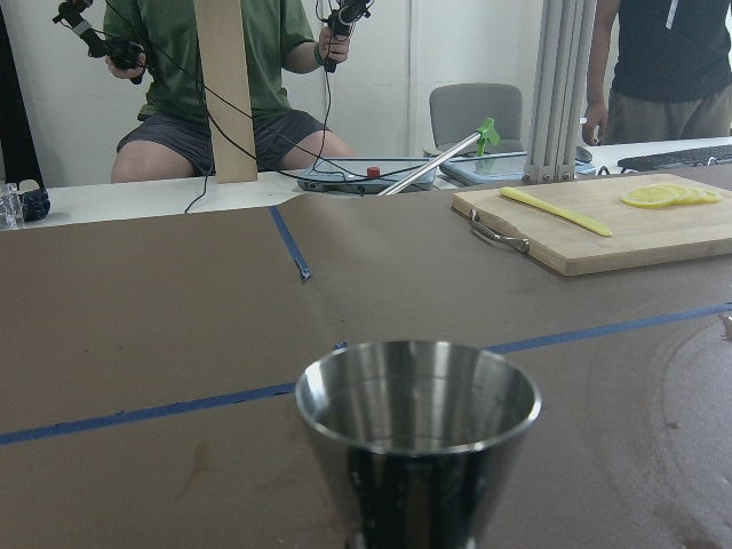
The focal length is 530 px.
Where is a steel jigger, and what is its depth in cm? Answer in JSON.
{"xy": [418, 422], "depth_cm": 21.6}
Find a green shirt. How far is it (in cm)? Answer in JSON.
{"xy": [265, 57], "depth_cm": 155.7}
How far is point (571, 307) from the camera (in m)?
0.406
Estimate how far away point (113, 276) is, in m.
0.479
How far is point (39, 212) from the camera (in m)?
0.978
